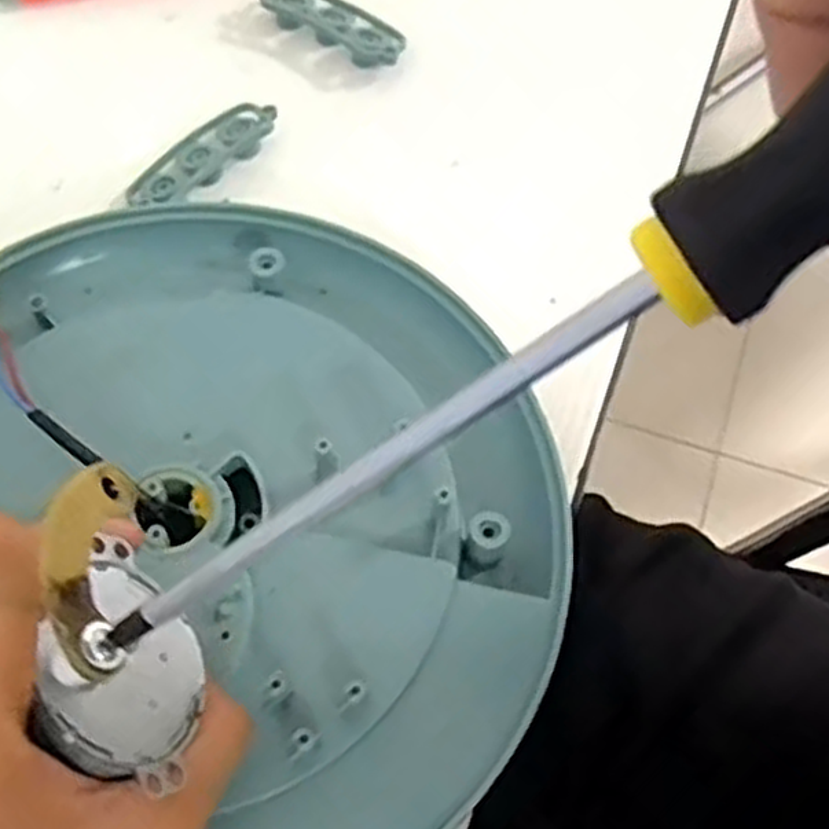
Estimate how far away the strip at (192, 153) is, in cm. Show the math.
Endpoints: (128, 207), (272, 105)
Physical size: about 7.0 cm
Size in the image = sqrt((272 - 128)^2 + (207 - 105)^2) = 176 px
Focal length: about 990 px
Distance from the camera = focal length * physical size / size in the image = 990 * 7.0 / 176 = 39.4 cm
